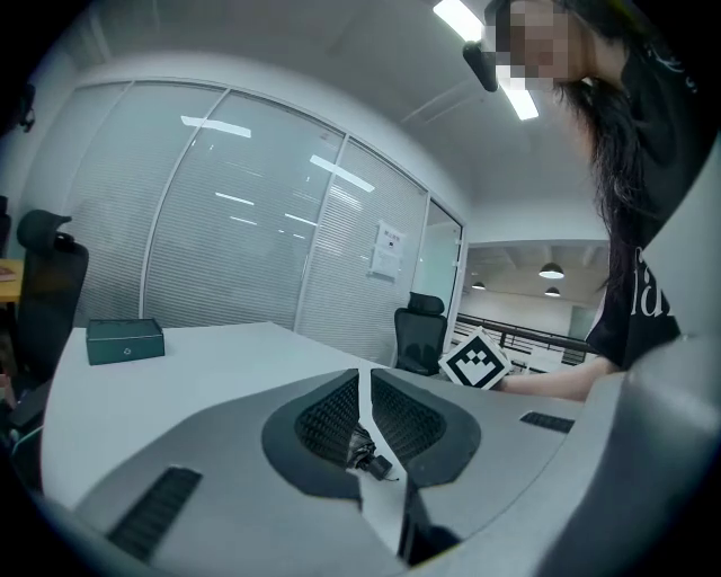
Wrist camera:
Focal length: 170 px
Range to the surface at <380, 353>? Round it. Write numbers in words.
one hundred fifty-nine centimetres
Judging from the image, how far is the surface at <249, 390> from the surface at <208, 278>? Round it. Write numbers in words.
eighty-four centimetres
Find which of the surface at <404, 218> and the surface at <346, 166> lies farther from the camera.
the surface at <404, 218>
Need depth of the surface at <412, 249> from the camera. Round it. Write numbers in words.
one hundred sixty-six centimetres
Which is the more faraway one, the surface at <249, 390> or the surface at <370, 264>?
the surface at <370, 264>
